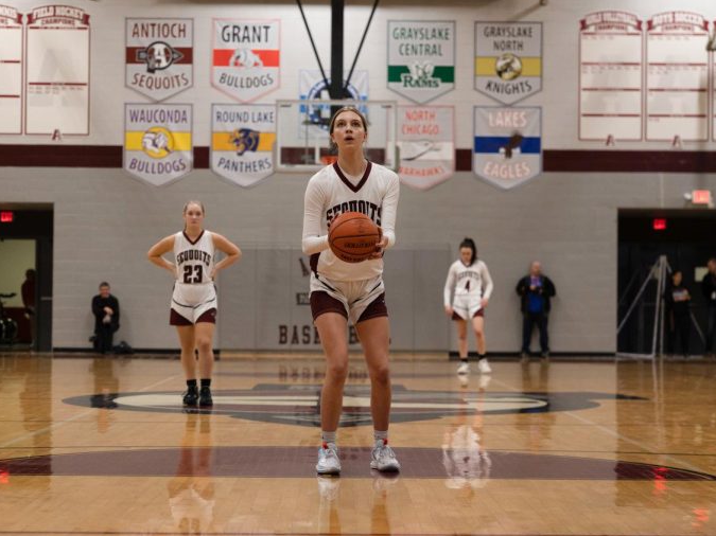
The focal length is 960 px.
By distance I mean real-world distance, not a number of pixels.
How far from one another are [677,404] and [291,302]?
10.6m

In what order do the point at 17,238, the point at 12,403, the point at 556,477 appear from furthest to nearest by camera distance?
the point at 17,238
the point at 12,403
the point at 556,477

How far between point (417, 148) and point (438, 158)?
458 millimetres

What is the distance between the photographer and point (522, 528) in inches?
141

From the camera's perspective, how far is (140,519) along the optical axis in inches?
144

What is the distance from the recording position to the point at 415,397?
962 cm

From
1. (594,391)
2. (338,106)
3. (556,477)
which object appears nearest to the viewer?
(556,477)

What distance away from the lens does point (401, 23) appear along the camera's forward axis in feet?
62.0

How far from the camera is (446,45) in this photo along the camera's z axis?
18.9m

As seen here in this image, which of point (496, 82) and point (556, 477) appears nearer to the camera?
point (556, 477)

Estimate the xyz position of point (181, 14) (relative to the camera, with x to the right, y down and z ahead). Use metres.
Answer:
(-3.47, -5.01, 18.92)

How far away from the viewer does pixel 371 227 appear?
15.4 ft

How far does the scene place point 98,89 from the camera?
18.8m

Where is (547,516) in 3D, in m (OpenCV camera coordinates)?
(0.76, 0.99, 3.81)

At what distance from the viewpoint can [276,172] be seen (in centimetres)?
1763

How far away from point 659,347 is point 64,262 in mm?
12385

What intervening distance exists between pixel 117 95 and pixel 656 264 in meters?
11.8

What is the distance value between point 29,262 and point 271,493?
19459 mm

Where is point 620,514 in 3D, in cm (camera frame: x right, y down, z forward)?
(106, 100, 387)

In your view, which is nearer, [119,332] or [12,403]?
[12,403]

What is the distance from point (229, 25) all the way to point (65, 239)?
17.5 feet

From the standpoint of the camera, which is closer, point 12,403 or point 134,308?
point 12,403

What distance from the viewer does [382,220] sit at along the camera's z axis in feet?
16.4
